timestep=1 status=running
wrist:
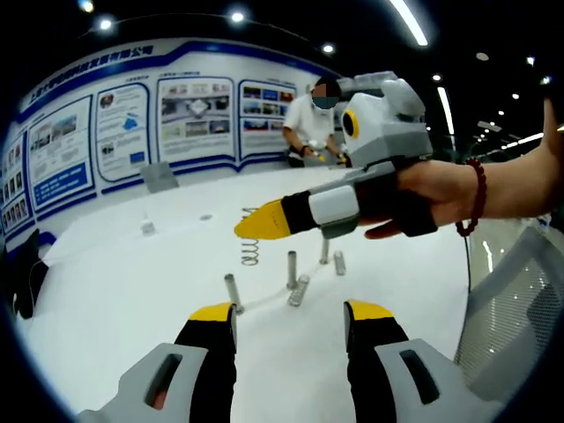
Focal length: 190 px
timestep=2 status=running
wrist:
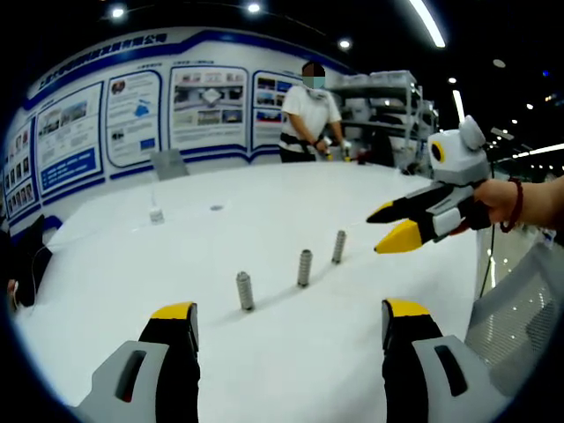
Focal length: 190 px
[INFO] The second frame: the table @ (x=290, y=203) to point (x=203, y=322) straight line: 0.425 m
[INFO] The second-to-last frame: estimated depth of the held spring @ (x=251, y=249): 0.349 m
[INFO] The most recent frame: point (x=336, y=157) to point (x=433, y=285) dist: 1.585 m
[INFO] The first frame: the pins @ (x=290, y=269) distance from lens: 0.238 m
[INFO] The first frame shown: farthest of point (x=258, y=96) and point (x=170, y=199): point (x=258, y=96)
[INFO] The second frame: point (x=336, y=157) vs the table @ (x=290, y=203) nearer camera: the table @ (x=290, y=203)
